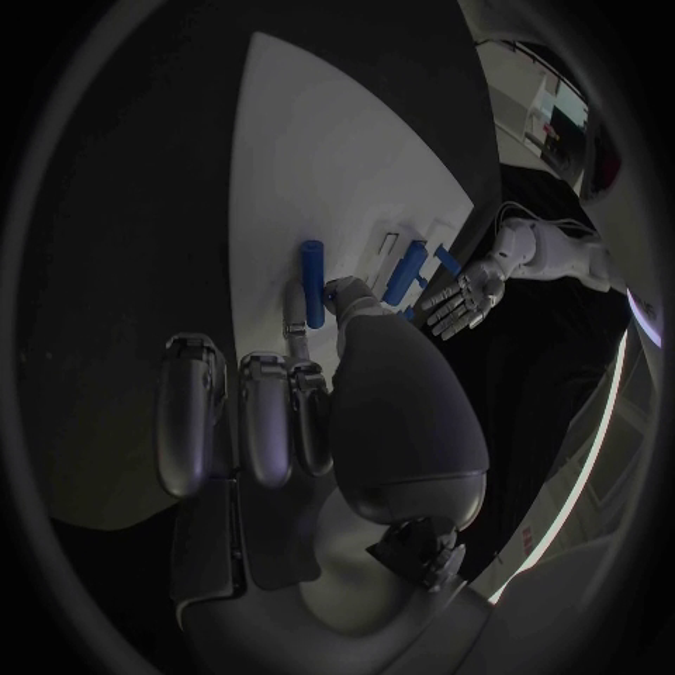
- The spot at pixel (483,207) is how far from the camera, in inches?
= 12.8
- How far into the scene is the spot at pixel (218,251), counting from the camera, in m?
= 0.084
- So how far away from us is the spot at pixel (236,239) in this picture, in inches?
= 3.3
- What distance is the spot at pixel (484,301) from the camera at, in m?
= 0.317
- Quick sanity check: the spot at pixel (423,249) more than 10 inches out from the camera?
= no
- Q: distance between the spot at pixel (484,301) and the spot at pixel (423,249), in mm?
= 268
